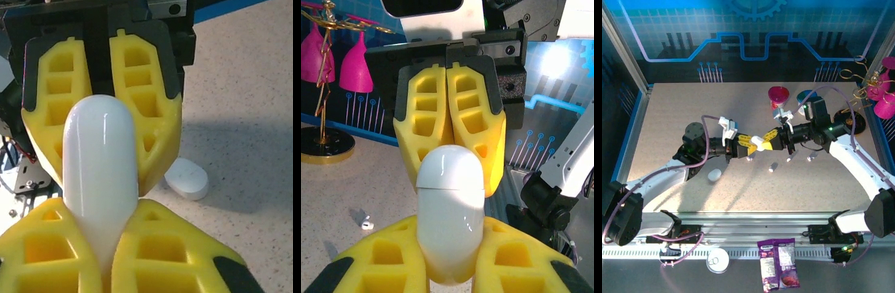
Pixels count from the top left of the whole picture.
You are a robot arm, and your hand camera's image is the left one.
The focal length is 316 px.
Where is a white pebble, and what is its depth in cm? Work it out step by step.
Position in the image: (187, 179)
Endpoints: (178, 194), (199, 165)
Span in pixels = sqrt((199 - 178)**2 + (194 - 165)**2) = 36 px
True span ~ 4.4 cm
Depth = focal length * true span / span in pixels = 316 * 4.4 / 36 = 38.6 cm
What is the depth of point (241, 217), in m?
0.354
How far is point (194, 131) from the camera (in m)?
0.467
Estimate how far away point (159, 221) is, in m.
0.077
